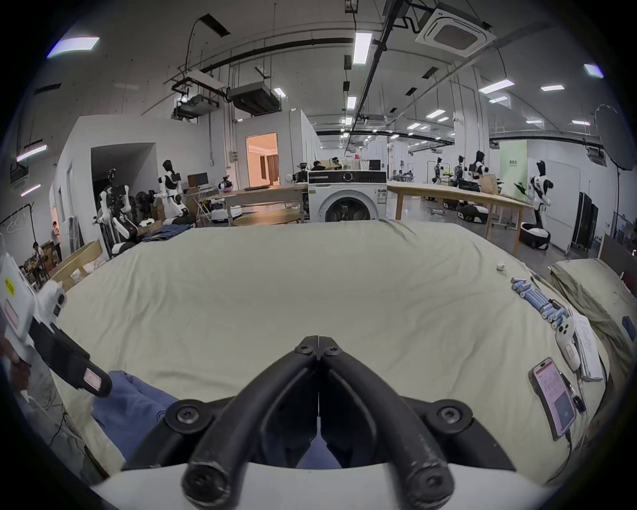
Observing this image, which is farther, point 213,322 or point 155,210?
point 155,210

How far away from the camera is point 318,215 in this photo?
4.666 feet

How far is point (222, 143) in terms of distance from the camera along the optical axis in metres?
4.845

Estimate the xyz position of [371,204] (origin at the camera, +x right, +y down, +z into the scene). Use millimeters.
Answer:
(395, -378, 1349)

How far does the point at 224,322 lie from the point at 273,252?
344mm

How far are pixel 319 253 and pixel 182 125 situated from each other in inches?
249.34

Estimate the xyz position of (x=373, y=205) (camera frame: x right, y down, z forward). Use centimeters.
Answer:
(40.9, -37.3, 134.8)

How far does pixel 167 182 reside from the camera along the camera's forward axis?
271.0 centimetres

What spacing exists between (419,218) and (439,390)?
397.3 centimetres

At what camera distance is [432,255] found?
1.791 feet

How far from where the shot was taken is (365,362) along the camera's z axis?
0.798 ft

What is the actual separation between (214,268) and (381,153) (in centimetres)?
795.5

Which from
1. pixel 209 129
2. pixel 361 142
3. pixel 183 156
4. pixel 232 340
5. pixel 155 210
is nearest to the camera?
pixel 232 340

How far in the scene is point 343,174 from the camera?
4.166 feet

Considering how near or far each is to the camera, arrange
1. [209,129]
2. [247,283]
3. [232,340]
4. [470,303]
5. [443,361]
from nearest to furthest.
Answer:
[443,361] < [232,340] < [470,303] < [247,283] < [209,129]

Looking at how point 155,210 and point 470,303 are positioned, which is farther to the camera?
point 155,210

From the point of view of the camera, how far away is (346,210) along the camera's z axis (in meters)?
1.409

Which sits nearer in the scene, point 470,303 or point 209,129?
point 470,303

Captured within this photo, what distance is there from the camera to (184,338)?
276 mm

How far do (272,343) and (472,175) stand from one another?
4.664m

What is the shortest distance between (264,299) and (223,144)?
6.437 m

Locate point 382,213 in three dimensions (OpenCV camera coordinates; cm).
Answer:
(48.7, -31.5, 137.4)

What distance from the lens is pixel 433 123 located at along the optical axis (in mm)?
5822
